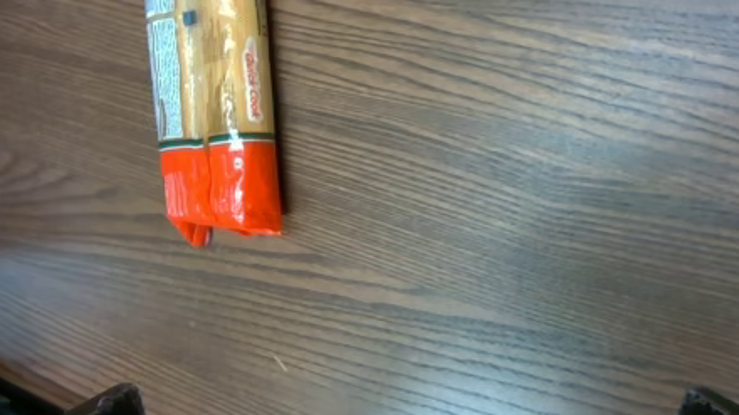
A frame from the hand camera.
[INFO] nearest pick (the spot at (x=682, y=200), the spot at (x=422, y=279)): the spot at (x=682, y=200)
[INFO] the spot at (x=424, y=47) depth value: 31.8cm
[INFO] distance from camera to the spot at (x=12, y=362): 50.1cm
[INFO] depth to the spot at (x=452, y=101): 31.5cm
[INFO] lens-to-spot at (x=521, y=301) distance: 30.8cm
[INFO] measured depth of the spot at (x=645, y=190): 27.6cm
